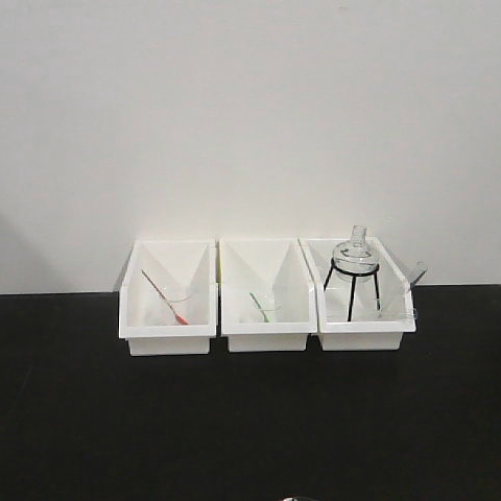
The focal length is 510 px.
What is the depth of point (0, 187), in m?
0.95
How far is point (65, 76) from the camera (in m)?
0.88
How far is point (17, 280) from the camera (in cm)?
102.9
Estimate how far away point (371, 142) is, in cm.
93.9
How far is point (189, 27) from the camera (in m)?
0.85
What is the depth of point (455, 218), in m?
1.02
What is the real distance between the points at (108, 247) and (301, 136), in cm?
42.8
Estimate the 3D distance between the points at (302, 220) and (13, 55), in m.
0.59
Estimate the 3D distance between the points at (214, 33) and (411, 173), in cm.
44.6
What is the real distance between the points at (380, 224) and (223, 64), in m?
0.43
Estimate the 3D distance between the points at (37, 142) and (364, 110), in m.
0.60
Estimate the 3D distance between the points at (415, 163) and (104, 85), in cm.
58.8
